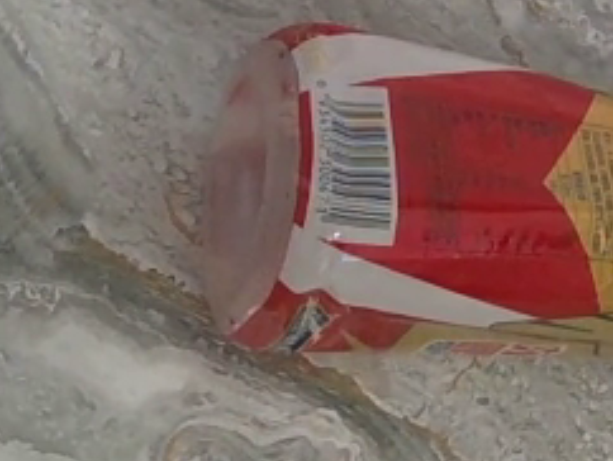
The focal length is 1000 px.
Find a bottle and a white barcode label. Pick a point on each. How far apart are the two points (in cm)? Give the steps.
Bottle: at (409, 198), depth ≈ 19.6 cm
White barcode label: at (353, 193), depth ≈ 19.1 cm
Offset across the image ≈ 1.1 cm
Depth offset = 19.6 - 19.1 = 0.5 cm
Total distance = √(offset across the image² + depth offset²) = √(1.1² + 0.5²) = 1.2 cm
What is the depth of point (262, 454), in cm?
23.1
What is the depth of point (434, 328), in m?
0.21
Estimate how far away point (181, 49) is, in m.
0.26
